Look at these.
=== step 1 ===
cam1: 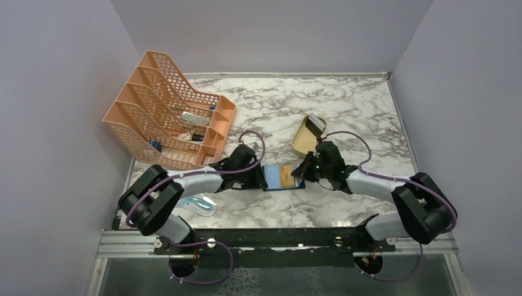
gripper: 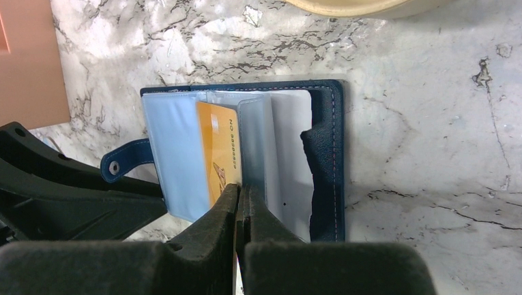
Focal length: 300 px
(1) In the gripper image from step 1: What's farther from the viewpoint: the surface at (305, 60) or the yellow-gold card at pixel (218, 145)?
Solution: The yellow-gold card at pixel (218, 145)
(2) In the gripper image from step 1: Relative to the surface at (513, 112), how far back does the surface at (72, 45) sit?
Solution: 7.5 in
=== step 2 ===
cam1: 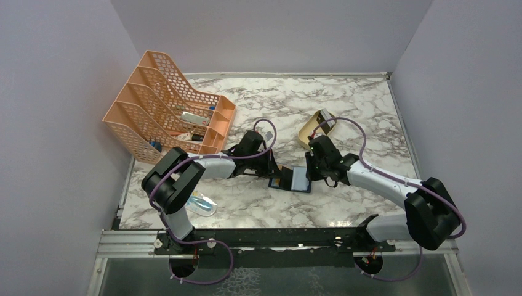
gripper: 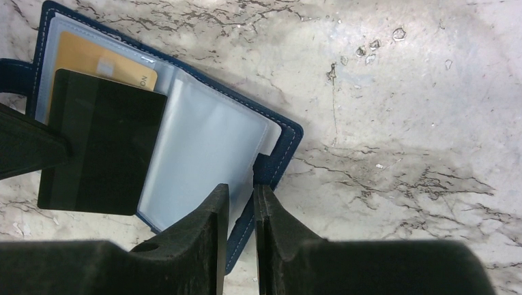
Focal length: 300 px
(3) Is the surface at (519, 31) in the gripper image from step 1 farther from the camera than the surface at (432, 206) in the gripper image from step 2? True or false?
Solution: False
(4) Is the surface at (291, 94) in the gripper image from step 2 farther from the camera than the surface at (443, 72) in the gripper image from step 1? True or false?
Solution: True
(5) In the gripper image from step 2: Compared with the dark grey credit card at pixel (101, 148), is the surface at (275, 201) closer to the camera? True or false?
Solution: True
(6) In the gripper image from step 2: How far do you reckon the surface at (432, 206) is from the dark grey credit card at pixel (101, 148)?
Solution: 7.5 in
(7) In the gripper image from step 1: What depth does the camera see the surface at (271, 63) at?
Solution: 5.8 in
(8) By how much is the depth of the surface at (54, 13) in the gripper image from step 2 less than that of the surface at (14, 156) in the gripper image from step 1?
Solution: 1.6 in
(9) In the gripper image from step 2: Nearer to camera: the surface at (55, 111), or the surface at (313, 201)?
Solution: The surface at (55, 111)
